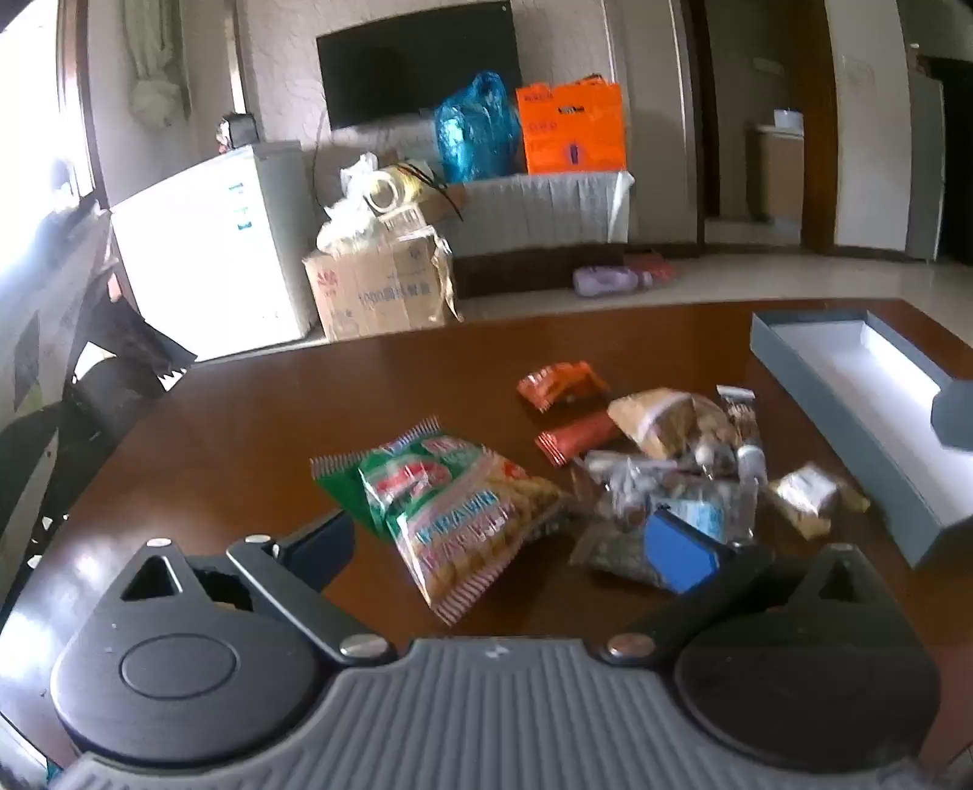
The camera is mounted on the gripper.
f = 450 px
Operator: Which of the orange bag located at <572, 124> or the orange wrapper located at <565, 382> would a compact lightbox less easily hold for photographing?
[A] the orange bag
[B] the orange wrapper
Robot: A
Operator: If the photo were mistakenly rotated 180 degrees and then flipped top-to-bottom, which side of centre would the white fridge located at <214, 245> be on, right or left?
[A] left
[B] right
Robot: B
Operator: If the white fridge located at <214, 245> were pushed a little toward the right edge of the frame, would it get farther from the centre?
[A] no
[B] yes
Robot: A
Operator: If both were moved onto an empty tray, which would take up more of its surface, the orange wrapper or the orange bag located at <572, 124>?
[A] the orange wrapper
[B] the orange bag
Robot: B
